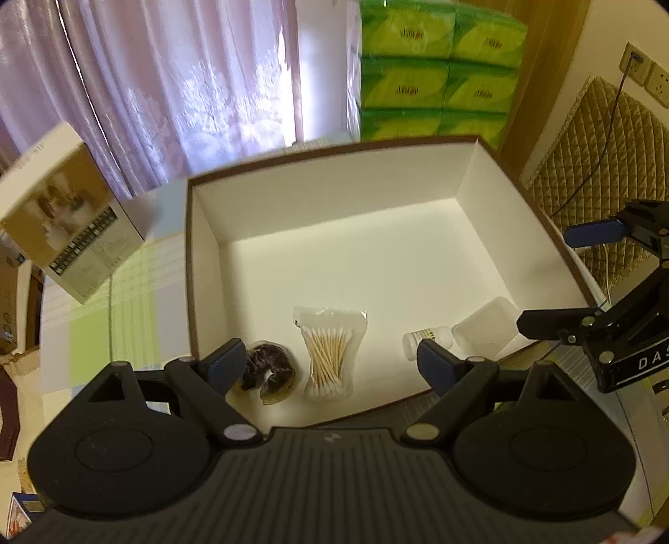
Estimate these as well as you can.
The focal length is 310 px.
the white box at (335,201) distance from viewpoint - 14.4 in
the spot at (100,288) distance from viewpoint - 13.3 in
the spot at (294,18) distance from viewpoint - 34.6 in
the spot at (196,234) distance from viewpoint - 10.7 in
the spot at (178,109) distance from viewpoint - 40.7 in
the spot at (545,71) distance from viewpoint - 20.8 in
